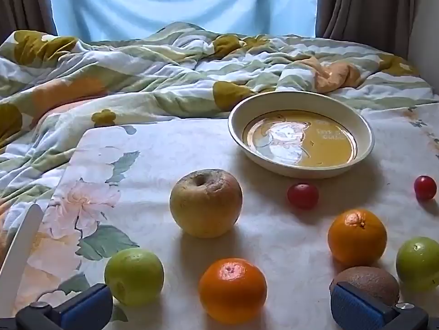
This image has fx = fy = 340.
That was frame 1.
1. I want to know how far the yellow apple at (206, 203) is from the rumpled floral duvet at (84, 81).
roughly 0.796 m
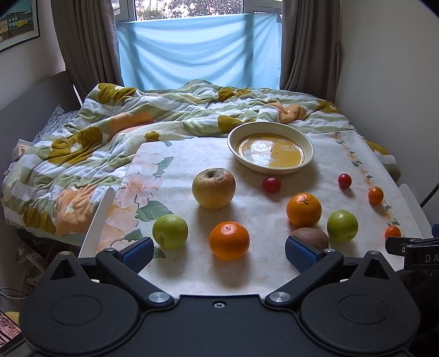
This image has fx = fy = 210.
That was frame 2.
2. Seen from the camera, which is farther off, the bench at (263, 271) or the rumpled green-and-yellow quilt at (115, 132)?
The rumpled green-and-yellow quilt is farther.
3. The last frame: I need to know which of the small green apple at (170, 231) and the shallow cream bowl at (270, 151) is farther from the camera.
That's the shallow cream bowl.
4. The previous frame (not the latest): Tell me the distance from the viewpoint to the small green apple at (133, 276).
I'd say 0.267 m.
